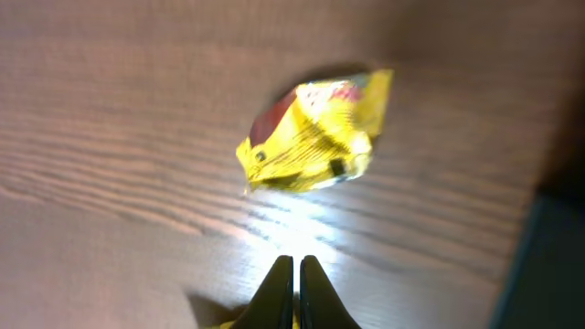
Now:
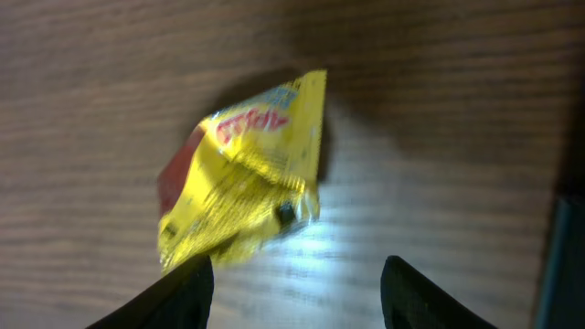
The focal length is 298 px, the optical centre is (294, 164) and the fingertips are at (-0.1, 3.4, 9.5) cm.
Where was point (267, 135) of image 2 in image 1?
[345, 104]
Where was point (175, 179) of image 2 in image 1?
[271, 121]
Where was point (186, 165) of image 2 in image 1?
[281, 114]
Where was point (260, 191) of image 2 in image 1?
[325, 146]
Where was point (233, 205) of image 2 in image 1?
[307, 149]
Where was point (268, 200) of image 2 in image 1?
[330, 153]
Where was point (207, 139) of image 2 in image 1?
[298, 100]
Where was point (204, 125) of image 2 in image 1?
[298, 90]
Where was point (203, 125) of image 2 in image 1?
[297, 90]
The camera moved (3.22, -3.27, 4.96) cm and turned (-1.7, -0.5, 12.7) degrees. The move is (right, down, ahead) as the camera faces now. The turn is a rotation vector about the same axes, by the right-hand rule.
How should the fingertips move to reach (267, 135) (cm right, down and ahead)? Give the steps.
Same point in image 1: (345, 104)
Lens distortion: small
Corrected for the turn = (345, 104) rotated by (1.7, 0.5, -12.7) degrees = (332, 85)
Shift in x = 332 - 267 = 65 px
Pixels from centre = 332 - 294 = 38 px
Depth = (focal length * move right - pixels from centre * move ahead) / shift = (298 * 3.22 - 38 * 4.96) / 65 = (959.56 - 188.48) / 65 = 771.08 / 65 = 11.9 cm
Right of the camera = (x - centre x) * depth / focal length = (267 - 294) * 11.9 / 298 = -1.1 cm
Down from the camera = (y - centre y) * depth / focal length = (135 - 164) * 11.9 / 298 = -1.2 cm
Offset = (right, down, depth) - fingertips = (-1.1, -1.2, 11.9) - (-0.1, 3.4, 9.5) = (-1.0, -4.6, 2.4) cm
Between the fingers? no
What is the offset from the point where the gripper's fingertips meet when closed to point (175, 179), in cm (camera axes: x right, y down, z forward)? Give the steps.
Same point in image 1: (271, 121)
Lens distortion: small
Corrected for the turn = (271, 121) rotated by (1.7, 0.5, -12.7) degrees = (264, 118)
Shift in x = 264 - 175 = 89 px
Pixels from centre = 264 - 294 = -30 px
Depth = (focal length * move right - pixels from centre * move ahead) / shift = (298 * 3.22 - (-30) * 4.96) / 89 = (959.56 - (-148.8)) / 89 = 1108.36 / 89 = 12.5 cm
Right of the camera = (x - centre x) * depth / focal length = (175 - 294) * 12.5 / 298 = -5.0 cm
Down from the camera = (y - centre y) * depth / focal length = (179 - 164) * 12.5 / 298 = 0.6 cm
Offset = (right, down, depth) - fingertips = (-5.0, 0.6, 12.5) - (-0.1, 3.4, 9.5) = (-4.9, -2.8, 3.0) cm
Between the fingers? no
